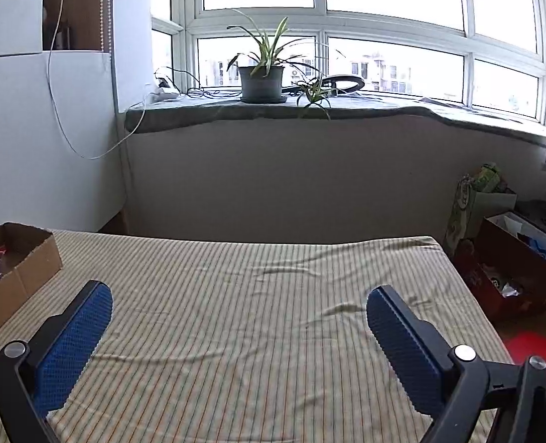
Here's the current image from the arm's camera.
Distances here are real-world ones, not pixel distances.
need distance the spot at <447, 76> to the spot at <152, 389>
about 188.0 cm
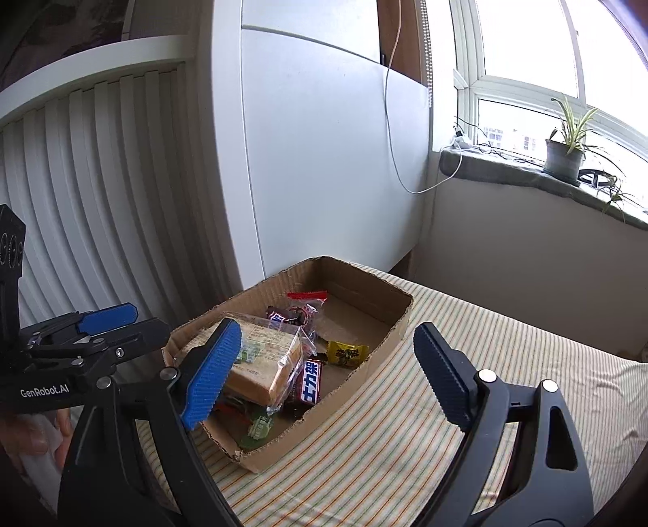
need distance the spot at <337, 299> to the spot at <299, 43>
about 37.2 cm
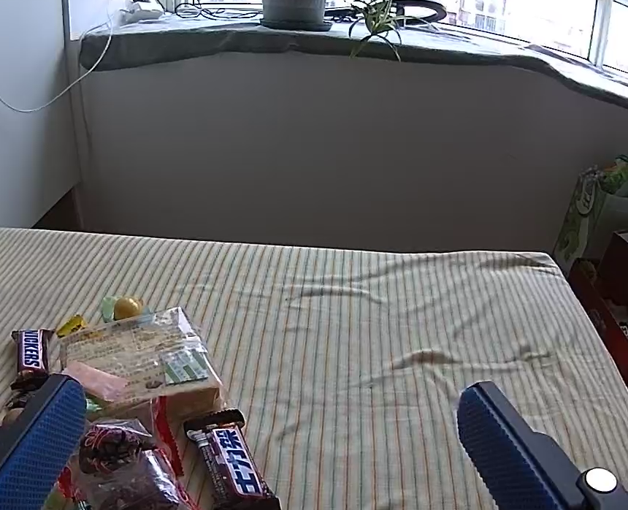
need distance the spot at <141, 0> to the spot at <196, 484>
about 116.1 cm
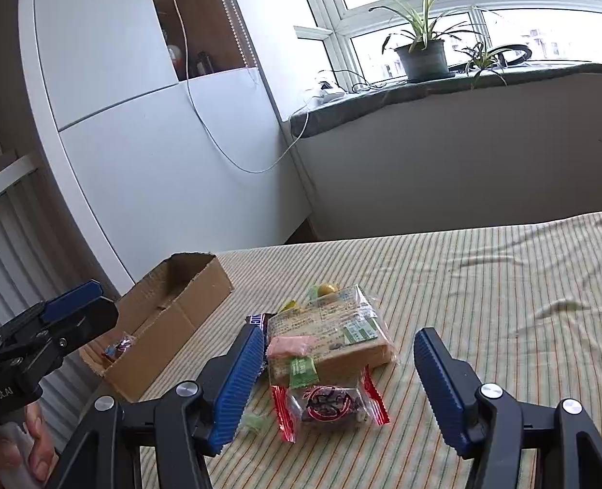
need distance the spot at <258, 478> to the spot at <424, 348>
about 19.3 cm
